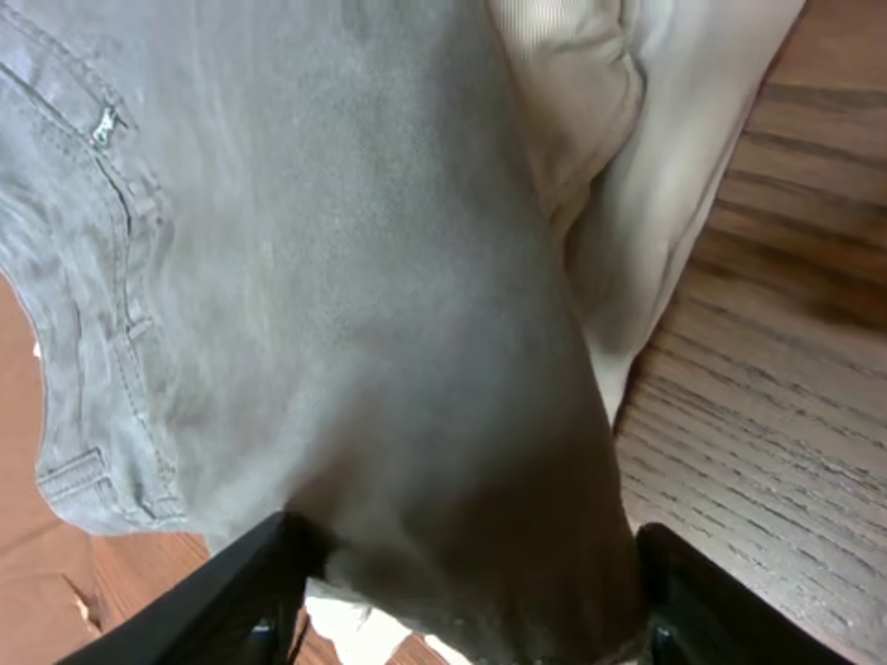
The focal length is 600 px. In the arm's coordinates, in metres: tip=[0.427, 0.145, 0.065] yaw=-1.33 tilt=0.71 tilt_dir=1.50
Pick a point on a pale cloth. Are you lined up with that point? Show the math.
Pale cloth: pixel (655, 111)
Spot straight below the gripper: (464, 546)
Error right in the image ≈ 0.003 m
Error up in the image ≈ 0.069 m
Image right, in the arm's axes = (cos(yaw), sin(yaw)) = (cos(-1.33), sin(-1.33)) = (0.238, -0.971)
Image up, in the arm's axes = (-sin(yaw), cos(yaw)) = (0.971, 0.238)
Move = error right * image right + error up * image up = 0.003 * (0.238, -0.971) + 0.069 * (0.971, 0.238) = (0.068, 0.014) m
Goal = tip + move = (0.427, 0.145) + (0.068, 0.014) = (0.495, 0.159) m
Distance to move = sqrt(0.068^2 + 0.014^2) = 0.069 m
Lined up (within 0.02 m)? 0.069 >= 0.02, so no
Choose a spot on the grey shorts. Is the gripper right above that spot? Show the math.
Grey shorts: pixel (305, 278)
Spot straight below the gripper: (464, 546)
Error right in the image ≈ -0.038 m
Error up in the image ≈ 0.039 m
Image right, in the arm's axes = (cos(yaw), sin(yaw)) = (cos(-1.33), sin(-1.33)) = (0.238, -0.971)
Image up, in the arm's axes = (-sin(yaw), cos(yaw)) = (0.971, 0.238)
Move = error right * image right + error up * image up = -0.038 * (0.238, -0.971) + 0.039 * (0.971, 0.238) = (0.029, 0.046) m
Goal = tip + move = (0.427, 0.145) + (0.029, 0.046) = (0.456, 0.191) m
Distance to move = sqrt(0.029^2 + 0.046^2) = 0.054 m
Lined up (within 0.02 m)? 0.054 >= 0.02, so no
